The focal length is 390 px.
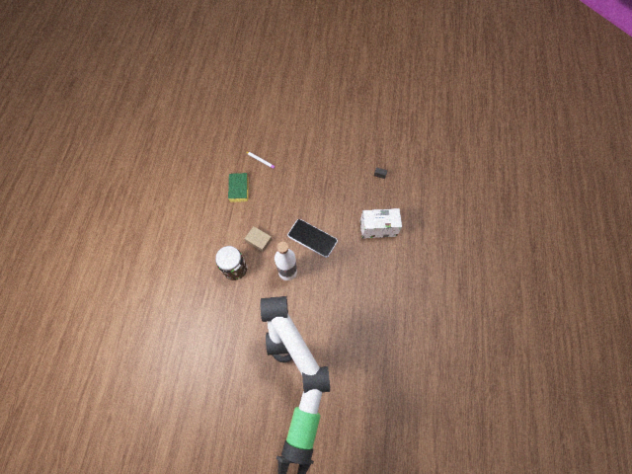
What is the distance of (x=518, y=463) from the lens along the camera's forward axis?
1.06m

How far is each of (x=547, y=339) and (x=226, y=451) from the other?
99.4cm

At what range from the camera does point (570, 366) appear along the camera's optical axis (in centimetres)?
115.1

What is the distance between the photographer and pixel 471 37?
1.64 metres

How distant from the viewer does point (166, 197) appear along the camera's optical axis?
1353 mm

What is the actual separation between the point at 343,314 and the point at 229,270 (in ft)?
1.22

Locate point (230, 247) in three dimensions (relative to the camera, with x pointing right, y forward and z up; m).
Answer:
(-0.255, 1.163, -0.031)

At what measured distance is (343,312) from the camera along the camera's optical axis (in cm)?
120.8

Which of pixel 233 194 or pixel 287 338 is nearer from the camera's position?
pixel 287 338

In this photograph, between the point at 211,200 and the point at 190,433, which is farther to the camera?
the point at 211,200

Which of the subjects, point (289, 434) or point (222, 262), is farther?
point (222, 262)

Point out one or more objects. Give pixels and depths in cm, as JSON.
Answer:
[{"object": "sponge", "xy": [238, 187], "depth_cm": 133.4}, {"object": "bottle", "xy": [285, 262], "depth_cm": 109.7}, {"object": "box", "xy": [258, 239], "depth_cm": 126.4}]

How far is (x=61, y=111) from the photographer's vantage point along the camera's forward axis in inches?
58.55

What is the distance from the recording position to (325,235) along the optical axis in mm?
1294

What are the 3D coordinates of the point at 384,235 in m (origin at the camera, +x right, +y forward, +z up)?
(0.227, 1.285, 0.005)

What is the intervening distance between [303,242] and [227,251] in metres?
0.26

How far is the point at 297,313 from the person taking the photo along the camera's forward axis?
3.956ft

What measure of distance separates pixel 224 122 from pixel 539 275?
48.06 inches
